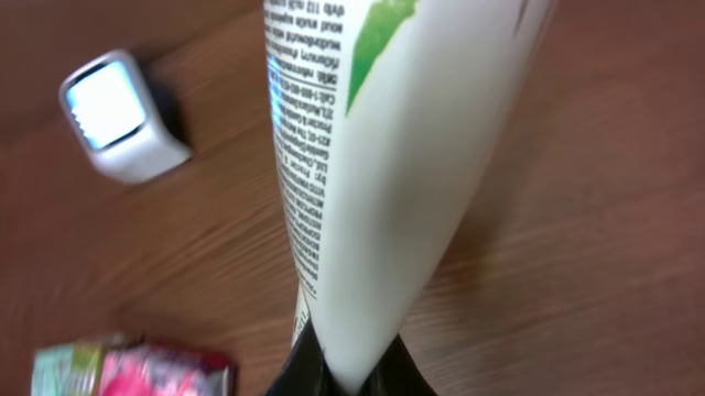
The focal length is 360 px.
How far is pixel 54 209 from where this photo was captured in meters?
0.497

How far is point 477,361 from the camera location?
323mm

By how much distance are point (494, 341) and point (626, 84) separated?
26.5 centimetres

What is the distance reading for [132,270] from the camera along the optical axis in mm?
443

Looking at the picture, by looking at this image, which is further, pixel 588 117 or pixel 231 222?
pixel 231 222

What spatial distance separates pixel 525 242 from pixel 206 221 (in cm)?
34.7

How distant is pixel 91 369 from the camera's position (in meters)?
0.362

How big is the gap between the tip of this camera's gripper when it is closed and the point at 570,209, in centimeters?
30.3

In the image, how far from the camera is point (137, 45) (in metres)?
0.503

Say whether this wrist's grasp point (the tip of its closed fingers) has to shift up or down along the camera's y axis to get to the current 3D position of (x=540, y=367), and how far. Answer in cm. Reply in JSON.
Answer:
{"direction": "down", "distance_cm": 11.5}

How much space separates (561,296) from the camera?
0.312 meters

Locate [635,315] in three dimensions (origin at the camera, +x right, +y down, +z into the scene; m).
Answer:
(0.239, 0.099, 0.295)

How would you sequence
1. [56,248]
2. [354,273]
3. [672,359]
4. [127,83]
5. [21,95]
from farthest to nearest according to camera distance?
1. [21,95]
2. [56,248]
3. [127,83]
4. [672,359]
5. [354,273]

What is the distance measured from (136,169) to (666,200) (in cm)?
54.5

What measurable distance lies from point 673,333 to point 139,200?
0.570 meters

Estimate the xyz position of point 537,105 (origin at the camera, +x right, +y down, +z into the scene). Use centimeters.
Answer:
(18.1, -8.8, 34.3)

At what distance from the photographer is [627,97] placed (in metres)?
0.322

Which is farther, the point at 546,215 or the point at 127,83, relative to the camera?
the point at 127,83

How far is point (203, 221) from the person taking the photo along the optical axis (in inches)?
16.78

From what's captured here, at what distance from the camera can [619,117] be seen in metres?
0.321

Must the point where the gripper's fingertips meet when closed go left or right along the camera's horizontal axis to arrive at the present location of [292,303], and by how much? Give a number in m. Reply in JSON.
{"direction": "left", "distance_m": 0.060}

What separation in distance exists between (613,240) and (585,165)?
7.0 centimetres

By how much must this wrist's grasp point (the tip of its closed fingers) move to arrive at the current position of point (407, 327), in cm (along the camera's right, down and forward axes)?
(5.6, 9.2, 25.0)

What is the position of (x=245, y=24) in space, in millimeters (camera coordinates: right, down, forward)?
(-133, -220, 455)

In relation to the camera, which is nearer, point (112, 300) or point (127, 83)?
point (127, 83)

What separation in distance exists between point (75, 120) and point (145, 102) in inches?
3.51

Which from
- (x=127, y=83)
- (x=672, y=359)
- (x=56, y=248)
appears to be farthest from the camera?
(x=56, y=248)
